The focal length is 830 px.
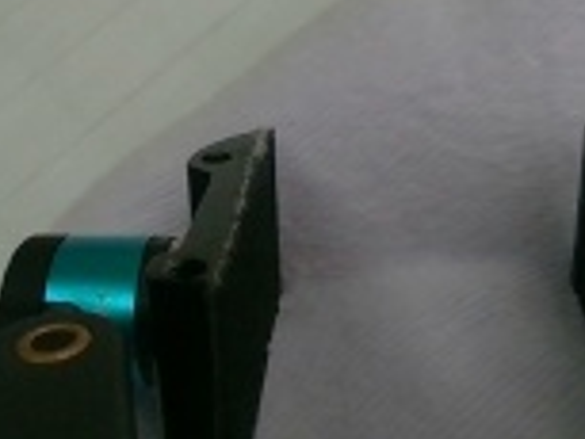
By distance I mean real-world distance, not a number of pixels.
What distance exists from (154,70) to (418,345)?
0.085 metres

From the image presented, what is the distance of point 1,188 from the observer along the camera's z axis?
158 mm

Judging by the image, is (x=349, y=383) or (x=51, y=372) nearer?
(x=51, y=372)

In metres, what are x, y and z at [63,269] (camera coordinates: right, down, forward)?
(-0.022, 0.005, 0.081)

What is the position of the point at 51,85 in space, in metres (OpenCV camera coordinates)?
(-0.048, -0.027, 0.167)

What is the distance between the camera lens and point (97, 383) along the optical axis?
0.065m

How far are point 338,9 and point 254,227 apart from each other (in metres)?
0.072

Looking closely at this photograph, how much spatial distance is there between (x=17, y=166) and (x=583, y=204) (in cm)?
10.6

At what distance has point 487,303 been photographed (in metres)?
0.109

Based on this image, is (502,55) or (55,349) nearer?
(55,349)

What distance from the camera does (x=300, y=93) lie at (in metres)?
0.129

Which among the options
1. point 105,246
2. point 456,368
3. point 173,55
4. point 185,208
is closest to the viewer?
point 105,246

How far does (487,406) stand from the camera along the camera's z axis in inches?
3.93

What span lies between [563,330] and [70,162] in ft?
0.315

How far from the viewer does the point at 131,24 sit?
0.171 meters

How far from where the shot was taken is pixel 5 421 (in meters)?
0.061

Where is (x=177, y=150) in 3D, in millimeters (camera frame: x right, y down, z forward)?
(-18, -11, 132)

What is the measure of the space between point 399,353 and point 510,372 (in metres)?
0.014

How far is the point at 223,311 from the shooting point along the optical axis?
2.98 inches

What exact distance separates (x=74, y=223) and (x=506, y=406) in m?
0.072

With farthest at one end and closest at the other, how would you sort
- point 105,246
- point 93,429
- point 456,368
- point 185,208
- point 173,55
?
1. point 173,55
2. point 185,208
3. point 456,368
4. point 105,246
5. point 93,429

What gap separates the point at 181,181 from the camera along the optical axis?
0.127m

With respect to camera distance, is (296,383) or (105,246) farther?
(296,383)
